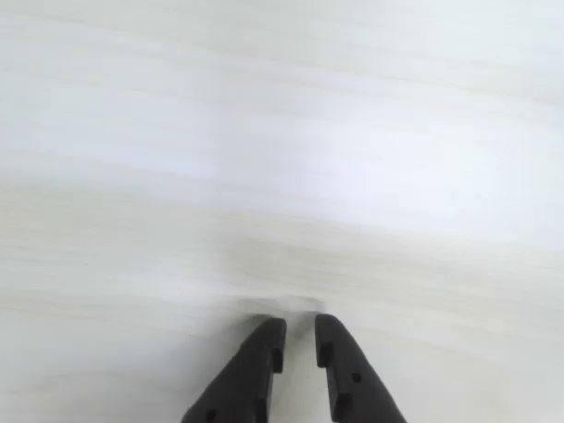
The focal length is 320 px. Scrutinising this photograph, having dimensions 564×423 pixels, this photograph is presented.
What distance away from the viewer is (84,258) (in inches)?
4.40

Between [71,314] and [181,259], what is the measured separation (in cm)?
4.5

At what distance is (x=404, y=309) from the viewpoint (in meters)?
0.124

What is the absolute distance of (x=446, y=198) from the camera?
5.00 inches

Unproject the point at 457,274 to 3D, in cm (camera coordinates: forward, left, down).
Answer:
(12.6, -6.6, 2.4)

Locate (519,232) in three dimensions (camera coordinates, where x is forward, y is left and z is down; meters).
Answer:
(0.129, -0.089, 0.008)

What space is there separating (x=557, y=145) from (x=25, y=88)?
20.0 cm

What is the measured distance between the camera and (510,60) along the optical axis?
131 millimetres

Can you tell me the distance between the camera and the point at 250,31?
121 millimetres

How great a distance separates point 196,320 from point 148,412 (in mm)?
38

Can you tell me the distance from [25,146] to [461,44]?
16.5cm

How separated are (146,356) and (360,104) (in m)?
0.123

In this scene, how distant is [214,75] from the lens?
119 mm

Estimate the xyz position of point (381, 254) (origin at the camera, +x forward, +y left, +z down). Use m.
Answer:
(0.124, -0.037, 0.016)

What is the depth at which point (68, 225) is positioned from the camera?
112mm

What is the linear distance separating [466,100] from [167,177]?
115 mm

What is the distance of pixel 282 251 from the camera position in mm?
120

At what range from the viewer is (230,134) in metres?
0.119
